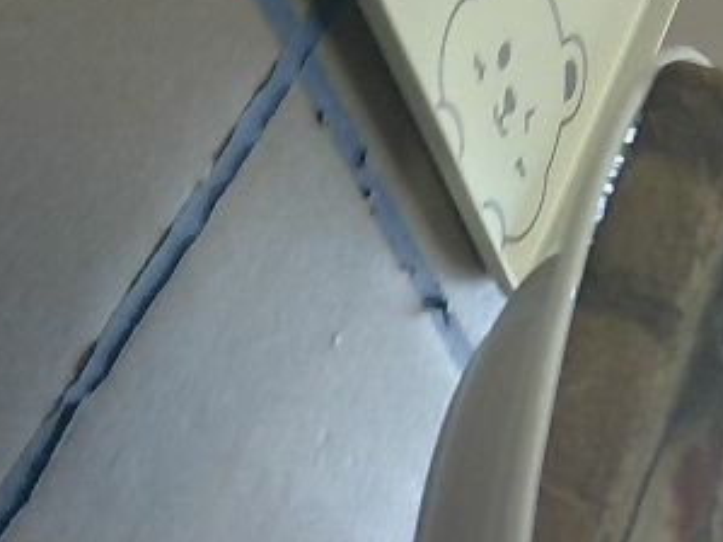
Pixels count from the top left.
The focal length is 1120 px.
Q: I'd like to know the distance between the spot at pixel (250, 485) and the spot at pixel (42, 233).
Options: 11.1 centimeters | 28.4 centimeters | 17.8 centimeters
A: 11.1 centimeters
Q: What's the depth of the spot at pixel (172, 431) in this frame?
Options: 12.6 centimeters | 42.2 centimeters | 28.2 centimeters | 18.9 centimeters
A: 28.2 centimeters
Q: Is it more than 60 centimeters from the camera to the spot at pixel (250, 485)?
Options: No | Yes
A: No
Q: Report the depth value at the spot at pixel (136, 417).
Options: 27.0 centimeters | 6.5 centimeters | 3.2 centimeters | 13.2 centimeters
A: 27.0 centimeters
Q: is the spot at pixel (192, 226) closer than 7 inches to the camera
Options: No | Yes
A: No
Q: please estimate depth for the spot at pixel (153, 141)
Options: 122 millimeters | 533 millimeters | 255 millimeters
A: 255 millimeters
